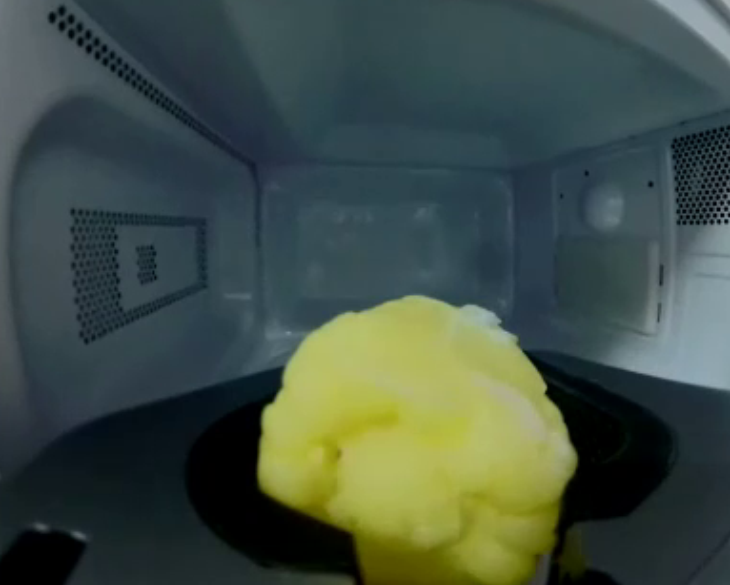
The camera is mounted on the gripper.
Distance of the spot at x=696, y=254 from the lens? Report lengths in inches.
Estimated at 4.3 inches.
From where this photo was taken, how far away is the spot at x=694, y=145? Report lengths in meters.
Its depth is about 0.090 meters.
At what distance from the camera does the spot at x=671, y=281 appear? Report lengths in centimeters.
The depth is 13.0 centimeters.
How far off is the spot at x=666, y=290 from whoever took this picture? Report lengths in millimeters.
I'd say 135 millimeters.
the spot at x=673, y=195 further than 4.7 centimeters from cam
yes
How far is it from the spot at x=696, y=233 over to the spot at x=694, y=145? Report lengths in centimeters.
They're about 5.9 centimeters apart.
